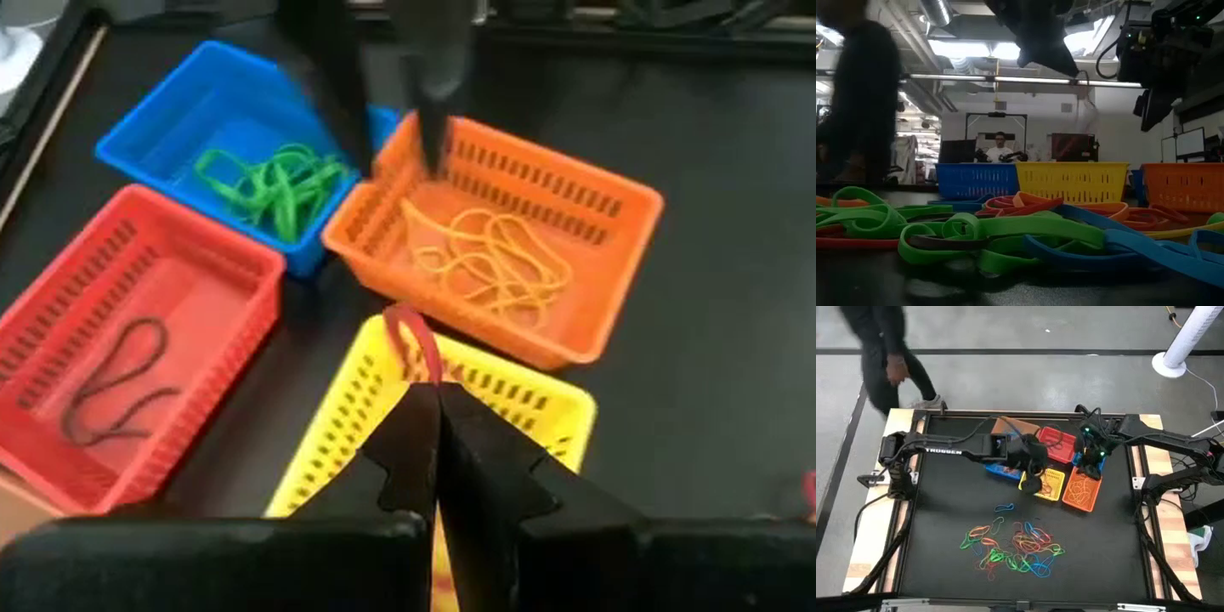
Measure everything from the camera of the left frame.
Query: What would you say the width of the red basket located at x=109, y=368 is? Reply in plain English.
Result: Close to 15.4 cm.
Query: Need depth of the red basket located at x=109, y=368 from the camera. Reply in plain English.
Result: 32.5 cm or so.
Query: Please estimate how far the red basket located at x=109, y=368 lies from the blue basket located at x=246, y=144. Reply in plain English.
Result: Straight line: 17.8 cm.
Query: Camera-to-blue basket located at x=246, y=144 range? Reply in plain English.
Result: Around 39.2 cm.
